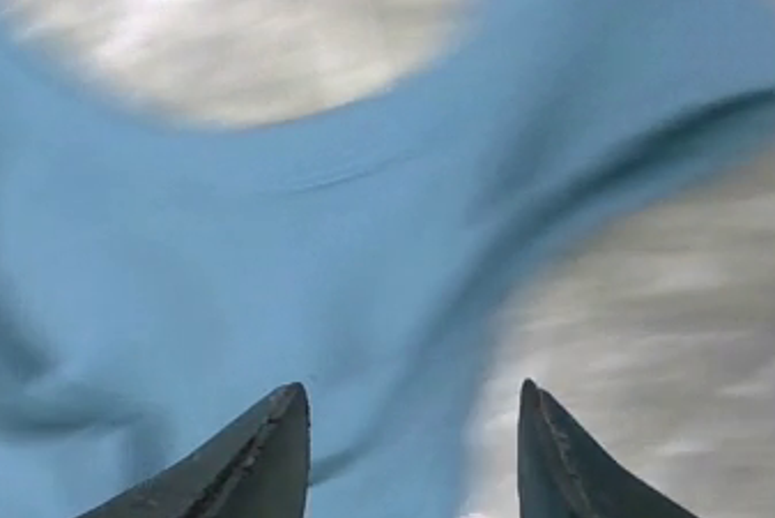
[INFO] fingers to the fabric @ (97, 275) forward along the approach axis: 90 mm
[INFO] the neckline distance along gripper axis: 107 mm
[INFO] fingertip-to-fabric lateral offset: 94 mm to the left
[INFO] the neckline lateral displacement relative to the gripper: 24 mm to the left
